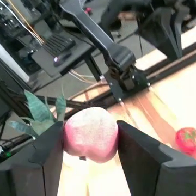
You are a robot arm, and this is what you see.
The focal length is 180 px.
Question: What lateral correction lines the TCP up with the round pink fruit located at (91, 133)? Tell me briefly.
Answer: Just about 0.2 cm left.

